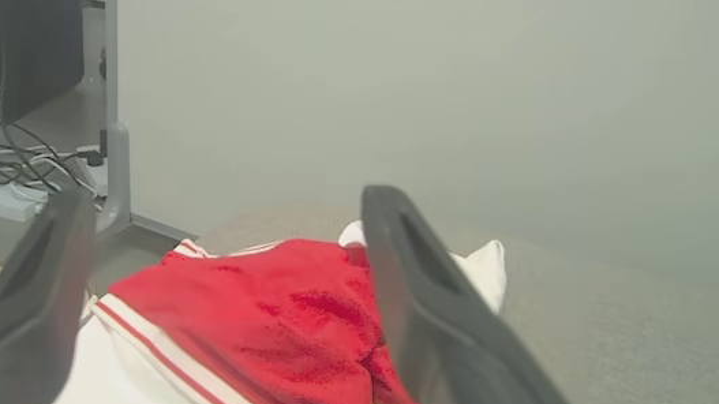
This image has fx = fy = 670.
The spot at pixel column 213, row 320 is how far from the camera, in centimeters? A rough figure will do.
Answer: Around 34 centimeters.
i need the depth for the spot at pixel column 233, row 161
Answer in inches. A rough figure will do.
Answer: Around 41 inches.
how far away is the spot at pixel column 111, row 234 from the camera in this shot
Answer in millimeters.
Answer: Around 1118 millimeters.
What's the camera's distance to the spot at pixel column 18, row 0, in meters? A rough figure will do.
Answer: Around 1.68 meters.
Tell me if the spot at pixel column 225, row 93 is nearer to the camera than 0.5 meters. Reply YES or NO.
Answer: NO.
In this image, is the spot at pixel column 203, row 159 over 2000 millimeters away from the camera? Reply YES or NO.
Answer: NO.
